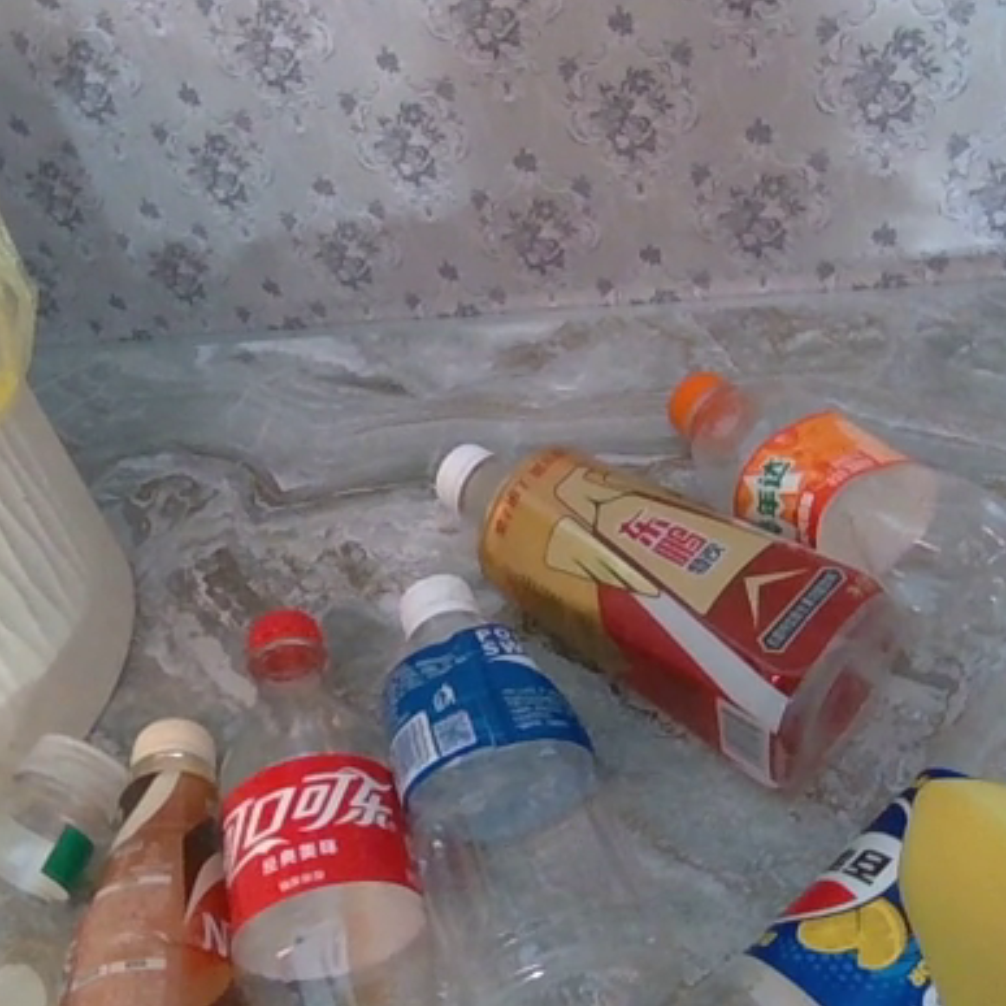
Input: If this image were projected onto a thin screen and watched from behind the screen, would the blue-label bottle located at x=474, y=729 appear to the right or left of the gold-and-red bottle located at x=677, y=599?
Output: right
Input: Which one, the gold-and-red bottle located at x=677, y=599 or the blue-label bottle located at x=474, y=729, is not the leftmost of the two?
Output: the gold-and-red bottle
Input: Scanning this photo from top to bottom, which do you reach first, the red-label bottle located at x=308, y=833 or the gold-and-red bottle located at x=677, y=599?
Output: the gold-and-red bottle
